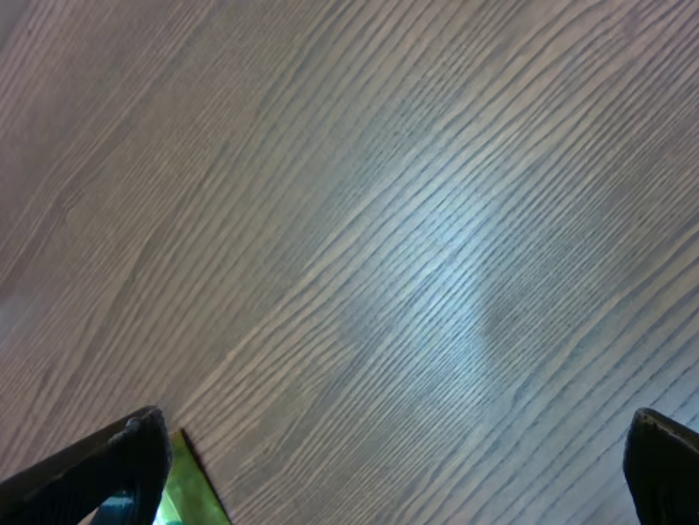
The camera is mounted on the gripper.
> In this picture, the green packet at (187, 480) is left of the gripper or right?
left
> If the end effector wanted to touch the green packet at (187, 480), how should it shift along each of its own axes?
Left: 16.8 cm; down: 24.6 cm; forward: 19.6 cm
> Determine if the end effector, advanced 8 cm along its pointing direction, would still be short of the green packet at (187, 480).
Yes
